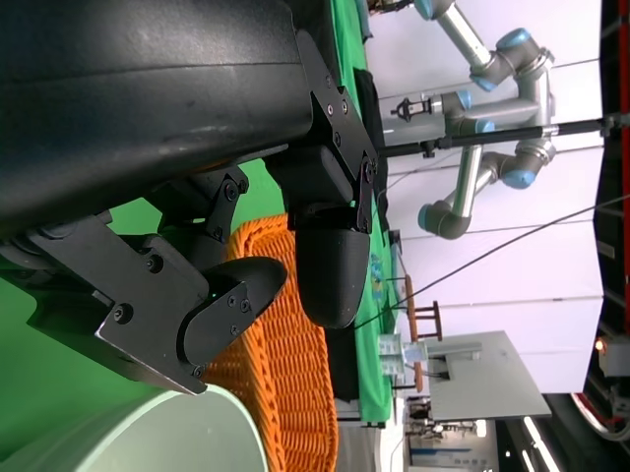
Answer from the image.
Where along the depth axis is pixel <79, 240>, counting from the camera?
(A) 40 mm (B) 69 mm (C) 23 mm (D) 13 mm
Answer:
B
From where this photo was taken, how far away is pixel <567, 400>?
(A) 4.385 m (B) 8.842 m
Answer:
A
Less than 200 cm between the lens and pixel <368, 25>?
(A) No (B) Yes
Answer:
B
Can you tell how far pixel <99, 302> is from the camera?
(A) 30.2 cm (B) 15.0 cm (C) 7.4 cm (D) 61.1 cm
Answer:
C
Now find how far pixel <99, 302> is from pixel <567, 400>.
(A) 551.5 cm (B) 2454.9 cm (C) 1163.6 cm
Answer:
A
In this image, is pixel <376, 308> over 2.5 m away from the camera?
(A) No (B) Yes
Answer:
A
